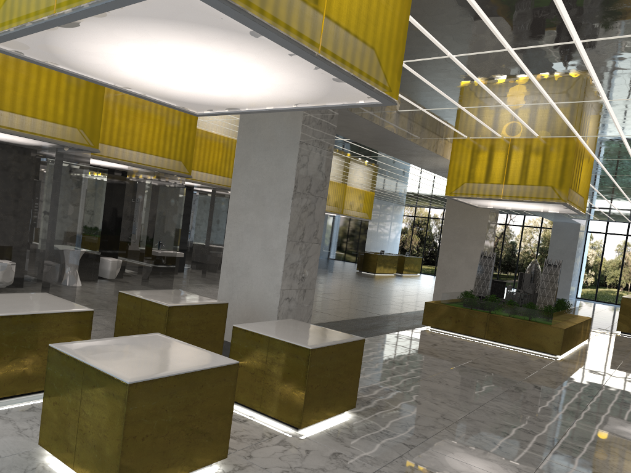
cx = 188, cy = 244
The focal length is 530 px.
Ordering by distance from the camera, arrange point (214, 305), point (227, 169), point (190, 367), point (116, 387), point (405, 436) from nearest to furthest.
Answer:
point (116, 387), point (190, 367), point (405, 436), point (214, 305), point (227, 169)

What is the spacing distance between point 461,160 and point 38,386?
14.1m

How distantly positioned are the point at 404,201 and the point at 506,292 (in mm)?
26676

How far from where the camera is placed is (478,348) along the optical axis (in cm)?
1422

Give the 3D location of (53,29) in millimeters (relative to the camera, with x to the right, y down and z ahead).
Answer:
(-1209, -1948, 4757)

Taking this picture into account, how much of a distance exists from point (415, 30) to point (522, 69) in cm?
266

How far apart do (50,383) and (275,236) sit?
6.51 m

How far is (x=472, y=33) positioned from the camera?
800 cm

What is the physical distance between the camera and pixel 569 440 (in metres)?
7.82

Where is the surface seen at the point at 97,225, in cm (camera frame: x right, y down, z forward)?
(-301, -63, 1758)

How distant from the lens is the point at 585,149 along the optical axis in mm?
14889

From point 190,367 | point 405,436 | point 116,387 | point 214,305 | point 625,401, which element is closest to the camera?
point 116,387

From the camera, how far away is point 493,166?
1510 cm

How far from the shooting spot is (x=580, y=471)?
669 cm

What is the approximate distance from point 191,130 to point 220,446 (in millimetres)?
12830

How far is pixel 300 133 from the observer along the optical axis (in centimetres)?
1046

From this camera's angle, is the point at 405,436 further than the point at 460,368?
No

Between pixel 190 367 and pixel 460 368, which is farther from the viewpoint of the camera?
pixel 460 368

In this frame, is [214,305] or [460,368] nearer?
[214,305]

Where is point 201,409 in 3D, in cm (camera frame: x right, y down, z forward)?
(13, 164, 522)

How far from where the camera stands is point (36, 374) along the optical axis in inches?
270

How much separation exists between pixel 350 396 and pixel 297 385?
136cm

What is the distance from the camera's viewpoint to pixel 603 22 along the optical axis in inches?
280
